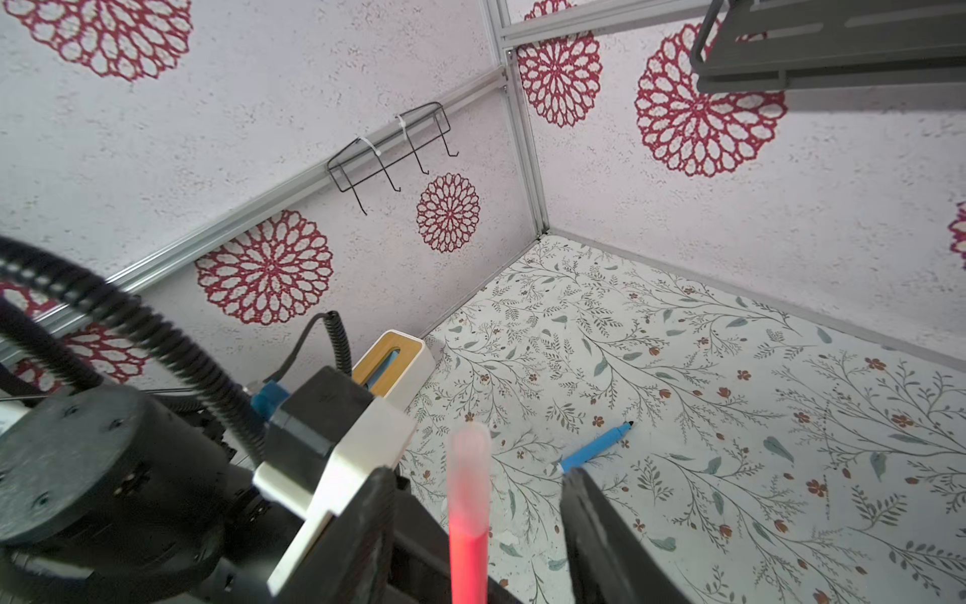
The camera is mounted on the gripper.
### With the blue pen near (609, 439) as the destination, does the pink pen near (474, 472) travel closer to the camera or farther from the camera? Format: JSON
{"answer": "farther"}

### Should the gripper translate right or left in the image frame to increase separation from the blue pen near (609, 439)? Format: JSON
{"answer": "left"}

